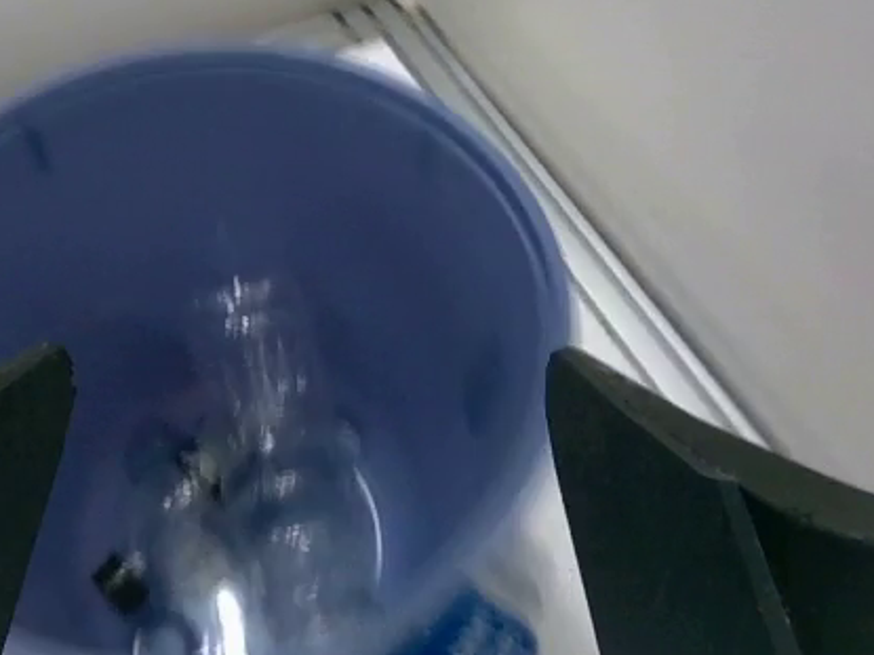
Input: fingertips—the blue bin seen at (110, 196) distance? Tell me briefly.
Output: I'd put it at 10 inches.
